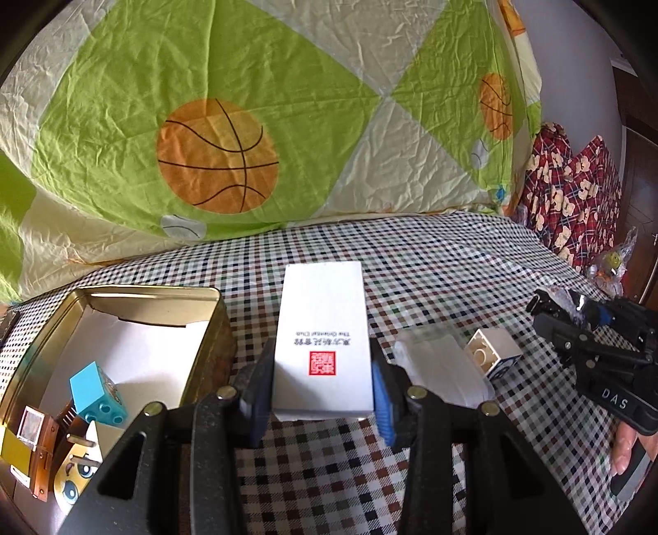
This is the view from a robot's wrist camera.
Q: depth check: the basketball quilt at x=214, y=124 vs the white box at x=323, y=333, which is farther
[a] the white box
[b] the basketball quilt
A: [b]
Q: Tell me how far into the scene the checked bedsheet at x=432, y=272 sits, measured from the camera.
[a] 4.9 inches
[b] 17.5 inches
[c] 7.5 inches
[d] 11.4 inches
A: [d]
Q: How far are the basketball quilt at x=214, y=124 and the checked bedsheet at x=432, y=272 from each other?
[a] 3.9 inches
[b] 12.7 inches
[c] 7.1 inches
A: [b]
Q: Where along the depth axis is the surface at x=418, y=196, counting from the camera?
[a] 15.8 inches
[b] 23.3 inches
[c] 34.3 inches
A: [a]
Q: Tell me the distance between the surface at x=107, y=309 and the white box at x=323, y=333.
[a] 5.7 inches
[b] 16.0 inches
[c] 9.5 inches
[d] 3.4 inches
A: [c]
